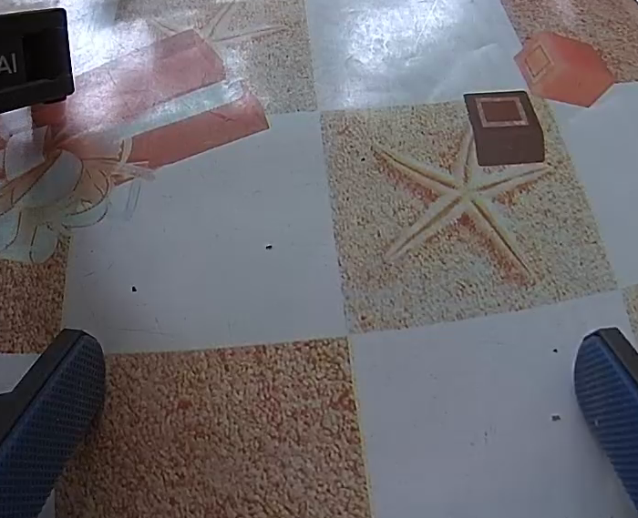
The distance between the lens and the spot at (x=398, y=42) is 15.9 cm.
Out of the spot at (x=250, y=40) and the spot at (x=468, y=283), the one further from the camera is the spot at (x=250, y=40).
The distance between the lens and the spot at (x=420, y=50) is 15.6 cm.
